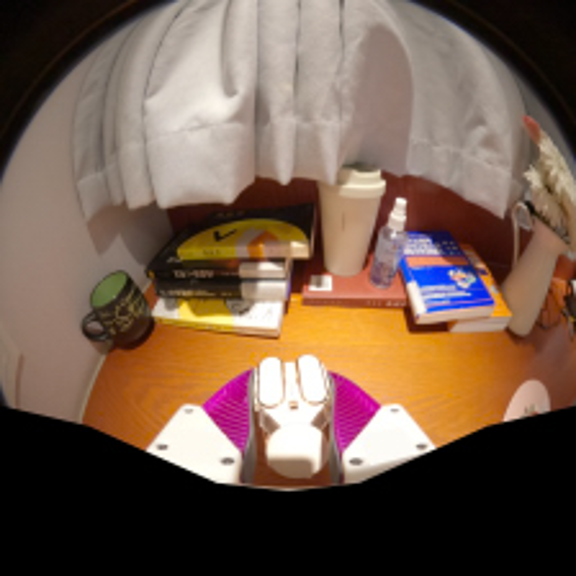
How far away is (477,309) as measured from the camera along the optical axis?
0.845 ft

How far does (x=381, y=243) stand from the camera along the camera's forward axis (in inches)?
12.24

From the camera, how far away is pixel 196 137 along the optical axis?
0.516 feet

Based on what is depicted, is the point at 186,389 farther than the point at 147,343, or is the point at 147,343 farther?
the point at 147,343

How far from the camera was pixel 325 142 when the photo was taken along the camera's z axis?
0.198 meters

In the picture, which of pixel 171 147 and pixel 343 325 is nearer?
pixel 171 147

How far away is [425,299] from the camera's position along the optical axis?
295 millimetres

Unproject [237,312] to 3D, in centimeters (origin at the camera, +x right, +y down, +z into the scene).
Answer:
(-7.7, 3.8, 33.7)

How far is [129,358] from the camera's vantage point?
305 mm

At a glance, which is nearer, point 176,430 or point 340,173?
point 176,430

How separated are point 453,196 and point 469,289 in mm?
225

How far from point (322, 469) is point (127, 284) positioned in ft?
1.239

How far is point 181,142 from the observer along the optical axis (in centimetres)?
15.9

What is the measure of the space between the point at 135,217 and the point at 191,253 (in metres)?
0.180

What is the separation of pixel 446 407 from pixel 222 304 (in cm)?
37.6

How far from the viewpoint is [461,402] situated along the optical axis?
8.26 inches

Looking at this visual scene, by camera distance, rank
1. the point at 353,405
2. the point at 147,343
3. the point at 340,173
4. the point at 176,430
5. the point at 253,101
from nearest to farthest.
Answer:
1. the point at 176,430
2. the point at 353,405
3. the point at 253,101
4. the point at 340,173
5. the point at 147,343

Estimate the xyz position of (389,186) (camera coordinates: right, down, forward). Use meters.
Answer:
(0.202, -0.201, 0.385)

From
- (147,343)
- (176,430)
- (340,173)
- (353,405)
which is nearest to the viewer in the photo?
(176,430)

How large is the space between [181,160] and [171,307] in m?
0.268

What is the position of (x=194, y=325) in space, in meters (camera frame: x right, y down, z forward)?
(-0.155, 0.062, 0.343)

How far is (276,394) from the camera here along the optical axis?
0.368 feet

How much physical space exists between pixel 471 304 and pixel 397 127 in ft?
0.969
